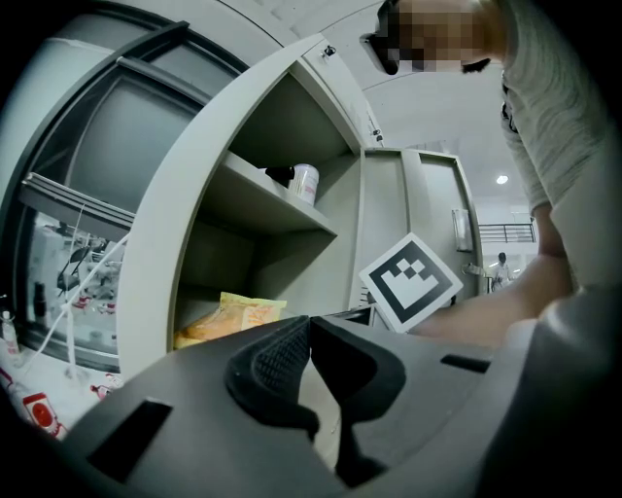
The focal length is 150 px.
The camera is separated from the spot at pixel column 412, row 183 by 259 mm.
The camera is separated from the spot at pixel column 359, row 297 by 253 mm.
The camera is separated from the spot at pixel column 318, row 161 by 426 mm.
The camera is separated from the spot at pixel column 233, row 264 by 476 mm.
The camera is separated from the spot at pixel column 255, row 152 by 408 mm.
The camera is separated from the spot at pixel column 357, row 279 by 255 mm.
